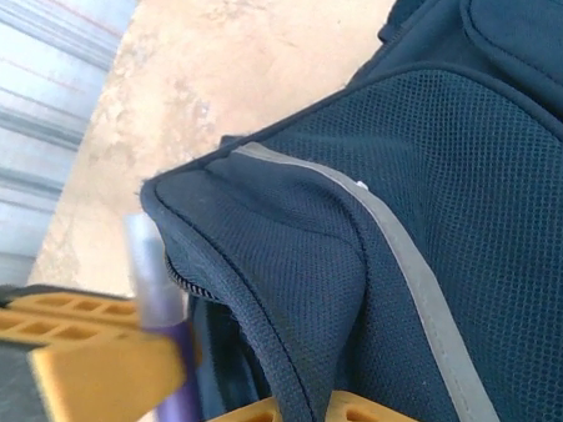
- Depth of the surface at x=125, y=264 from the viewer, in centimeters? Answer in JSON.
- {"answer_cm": 50.3}
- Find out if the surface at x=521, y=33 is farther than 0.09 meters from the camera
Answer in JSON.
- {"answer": true}
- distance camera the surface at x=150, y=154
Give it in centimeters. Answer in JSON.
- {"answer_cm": 51.4}
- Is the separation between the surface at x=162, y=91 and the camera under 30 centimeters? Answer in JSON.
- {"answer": false}
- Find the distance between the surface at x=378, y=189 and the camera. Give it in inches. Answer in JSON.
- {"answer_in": 5.4}
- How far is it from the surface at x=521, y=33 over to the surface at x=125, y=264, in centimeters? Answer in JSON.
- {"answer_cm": 42.1}
